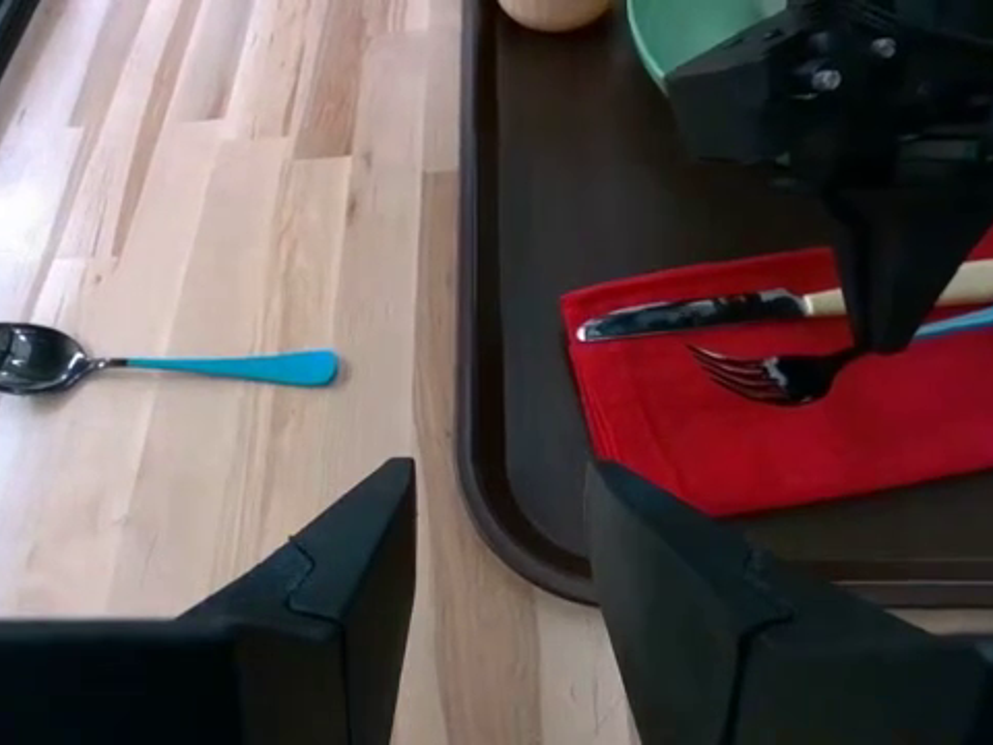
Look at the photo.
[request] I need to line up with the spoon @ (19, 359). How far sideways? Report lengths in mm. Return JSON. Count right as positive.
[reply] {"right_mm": -230}
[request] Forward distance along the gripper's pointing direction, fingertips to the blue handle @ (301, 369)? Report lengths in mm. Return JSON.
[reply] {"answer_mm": 220}
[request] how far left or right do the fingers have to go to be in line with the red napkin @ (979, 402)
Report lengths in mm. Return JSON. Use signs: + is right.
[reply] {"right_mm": 216}
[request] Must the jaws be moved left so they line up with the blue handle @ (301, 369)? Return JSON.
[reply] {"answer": true}
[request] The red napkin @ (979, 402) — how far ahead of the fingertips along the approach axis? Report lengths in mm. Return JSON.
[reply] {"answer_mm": 168}
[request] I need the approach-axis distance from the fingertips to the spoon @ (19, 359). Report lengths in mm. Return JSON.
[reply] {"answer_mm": 224}
